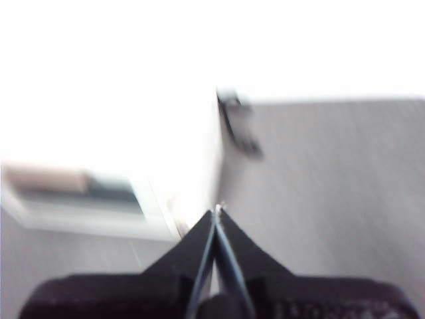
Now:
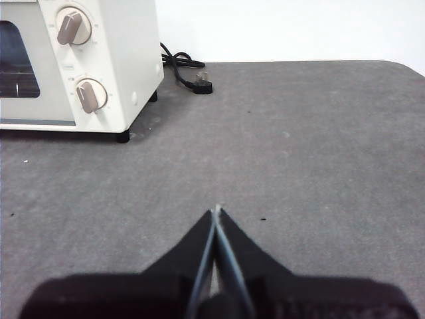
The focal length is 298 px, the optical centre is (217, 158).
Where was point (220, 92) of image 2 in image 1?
[271, 153]
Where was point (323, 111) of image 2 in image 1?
[362, 190]
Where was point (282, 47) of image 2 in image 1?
[330, 86]
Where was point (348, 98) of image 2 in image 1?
[387, 167]
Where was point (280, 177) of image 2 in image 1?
hidden
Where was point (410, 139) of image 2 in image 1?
out of view
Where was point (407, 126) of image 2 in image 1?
out of view
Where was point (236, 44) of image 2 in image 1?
[285, 84]
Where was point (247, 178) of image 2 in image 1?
hidden
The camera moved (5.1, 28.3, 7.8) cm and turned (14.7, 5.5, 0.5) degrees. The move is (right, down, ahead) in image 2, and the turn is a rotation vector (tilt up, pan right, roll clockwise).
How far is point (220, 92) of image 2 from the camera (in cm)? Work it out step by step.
In image 1: (271, 153)
Lens distortion: small
Without the rotation = (271, 153) rotated by (-14.7, -5.5, -0.5) degrees = (243, 230)
Parallax in y = 230 - 92 = 138 px
Pixels from centre = 230 - 158 = 72 px
Depth = (focal length * move down - pixels from centre * move ahead) / parallax = (298 * 28.3 - 72 * 7.8) / 138 = (8433.4 - 561.6) / 138 = 7871.8 / 138 = 57.0 cm
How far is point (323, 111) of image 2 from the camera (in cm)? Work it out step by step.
In image 1: (362, 190)
Lens distortion: small
Without the rotation = (362, 190) rotated by (-14.7, -5.5, -0.5) degrees = (336, 267)
Parallax in y = 267 - 111 = 156 px
Pixels from centre = 267 - 158 = 109 px
Depth = (focal length * move down - pixels from centre * move ahead) / parallax = (298 * 28.3 - 109 * 7.8) / 156 = (8433.4 - 850.2) / 156 = 7583.2 / 156 = 48.6 cm
